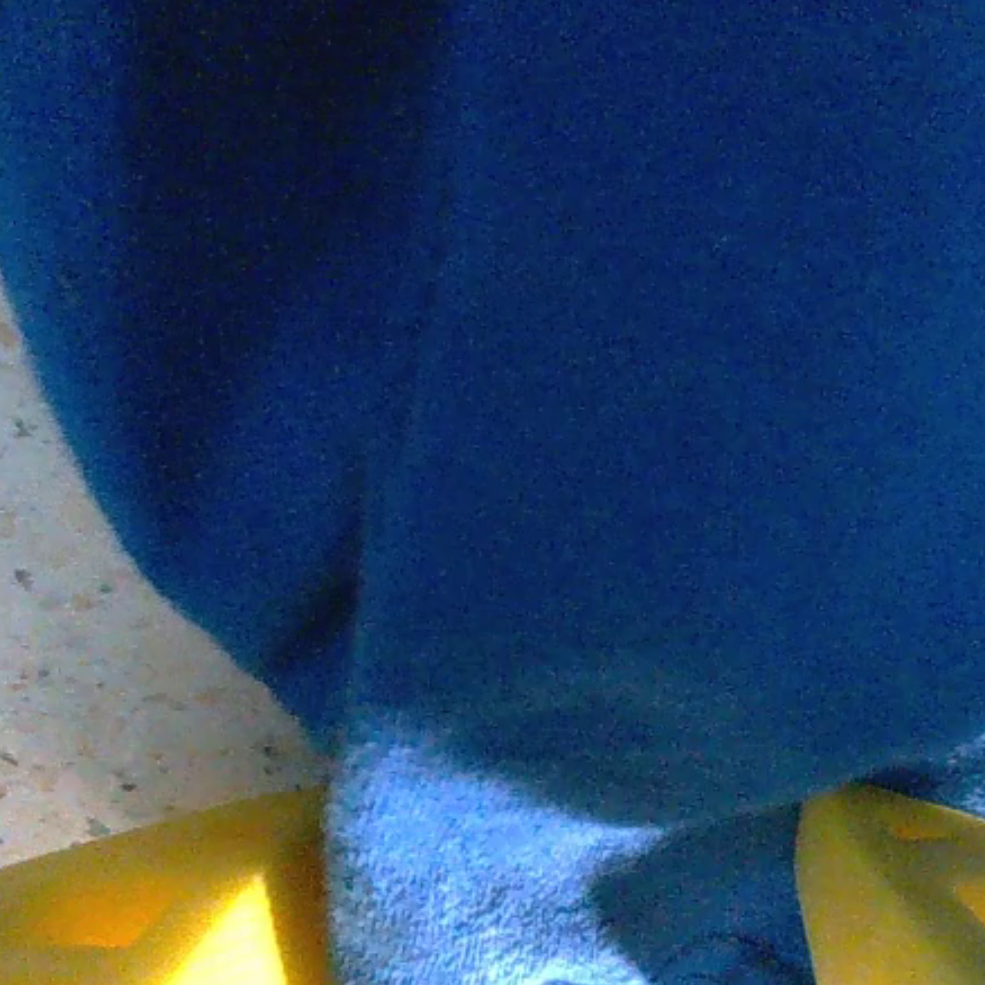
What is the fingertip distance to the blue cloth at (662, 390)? 5.2 centimetres
